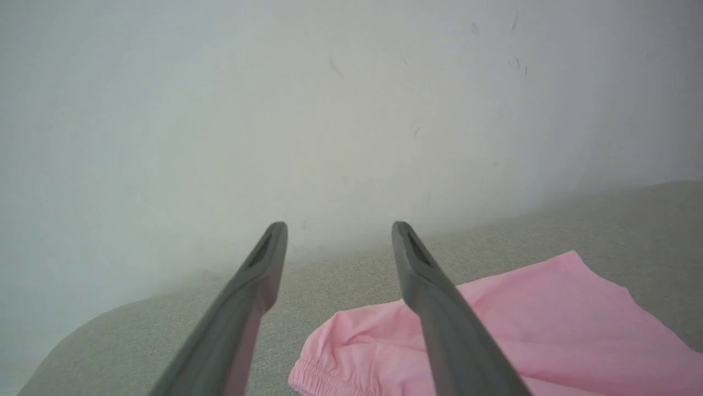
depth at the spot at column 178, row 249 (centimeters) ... 46.3
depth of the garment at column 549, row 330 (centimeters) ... 23.7
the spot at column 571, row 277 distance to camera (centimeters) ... 28.5
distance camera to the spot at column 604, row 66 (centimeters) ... 42.2
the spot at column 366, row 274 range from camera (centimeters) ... 34.2
